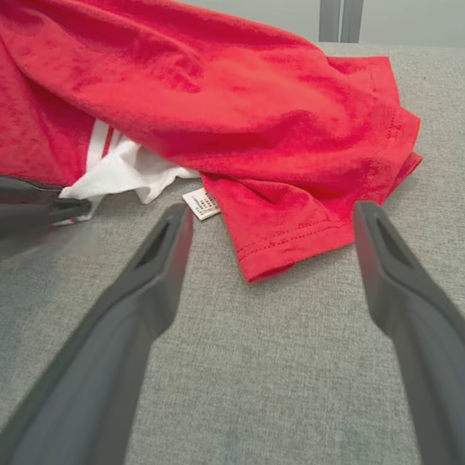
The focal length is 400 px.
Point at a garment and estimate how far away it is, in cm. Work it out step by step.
Position in the image: (160, 78)
Edges: (146, 203), (199, 7)
Size in the image = sqrt((199 - 146)^2 + (203 - 7)^2) = 203 px
Real size: about 14.4 cm
Depth = focal length * real size / size in the image = 400 * 14.4 / 203 = 28.4 cm
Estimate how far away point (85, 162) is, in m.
0.263
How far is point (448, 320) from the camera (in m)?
0.070
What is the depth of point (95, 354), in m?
0.067
